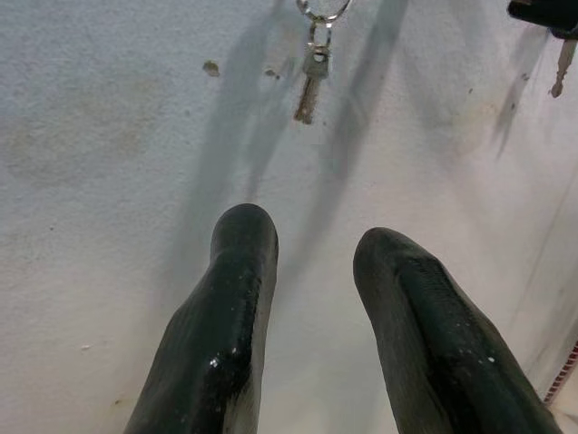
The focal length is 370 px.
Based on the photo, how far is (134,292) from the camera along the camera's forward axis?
0.234 meters

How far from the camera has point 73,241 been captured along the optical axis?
20.1 cm

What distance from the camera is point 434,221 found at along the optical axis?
35.9 centimetres

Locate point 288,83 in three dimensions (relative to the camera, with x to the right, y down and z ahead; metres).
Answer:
(-0.001, -0.080, 0.222)

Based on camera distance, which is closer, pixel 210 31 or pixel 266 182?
pixel 210 31

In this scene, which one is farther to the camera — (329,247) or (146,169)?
(329,247)

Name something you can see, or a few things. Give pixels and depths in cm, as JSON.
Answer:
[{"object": "hanging keys", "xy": [309, 84], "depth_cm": 22.9}]

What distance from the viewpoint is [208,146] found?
215 millimetres

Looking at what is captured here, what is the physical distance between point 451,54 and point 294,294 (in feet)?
0.725

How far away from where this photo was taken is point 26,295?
7.94 inches

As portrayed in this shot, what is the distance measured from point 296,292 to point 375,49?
0.189 metres

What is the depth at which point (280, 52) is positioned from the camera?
0.211 metres

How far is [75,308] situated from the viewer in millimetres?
219

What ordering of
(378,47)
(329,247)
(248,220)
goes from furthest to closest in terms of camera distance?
(329,247) → (378,47) → (248,220)

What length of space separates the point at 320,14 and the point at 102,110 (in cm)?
13.0

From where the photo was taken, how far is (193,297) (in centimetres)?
6.5

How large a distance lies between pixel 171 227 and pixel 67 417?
15.1cm

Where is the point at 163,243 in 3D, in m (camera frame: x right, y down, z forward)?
(-0.076, 0.016, 0.228)
